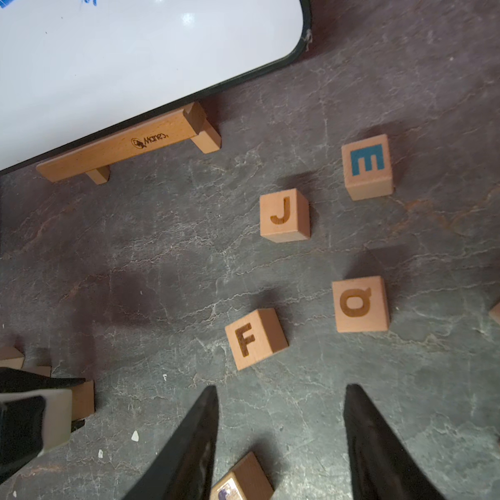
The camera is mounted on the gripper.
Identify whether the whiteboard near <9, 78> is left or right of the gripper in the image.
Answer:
left
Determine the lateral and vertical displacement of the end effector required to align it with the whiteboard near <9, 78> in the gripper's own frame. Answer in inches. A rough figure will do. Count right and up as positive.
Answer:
[-9, 4]
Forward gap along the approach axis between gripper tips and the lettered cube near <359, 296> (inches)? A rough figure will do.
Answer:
3
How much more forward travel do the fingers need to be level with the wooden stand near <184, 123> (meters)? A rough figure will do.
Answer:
0.17
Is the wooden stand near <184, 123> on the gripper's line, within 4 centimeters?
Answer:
No.
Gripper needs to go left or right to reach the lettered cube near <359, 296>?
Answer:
right
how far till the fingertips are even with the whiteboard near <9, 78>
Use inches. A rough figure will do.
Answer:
8
